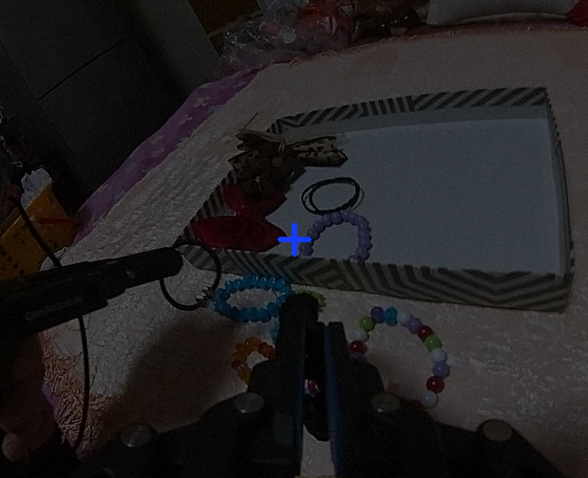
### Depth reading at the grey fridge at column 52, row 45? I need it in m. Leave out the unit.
1.040

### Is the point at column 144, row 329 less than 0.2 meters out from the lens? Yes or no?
No.

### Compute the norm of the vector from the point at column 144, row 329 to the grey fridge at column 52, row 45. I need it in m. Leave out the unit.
1.369

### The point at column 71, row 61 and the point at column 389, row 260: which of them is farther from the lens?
point at column 71, row 61

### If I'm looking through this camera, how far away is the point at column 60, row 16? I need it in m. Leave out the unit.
1.039

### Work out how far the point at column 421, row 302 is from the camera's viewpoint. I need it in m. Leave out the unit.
0.223

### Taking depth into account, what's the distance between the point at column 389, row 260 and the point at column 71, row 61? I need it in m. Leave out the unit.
1.482

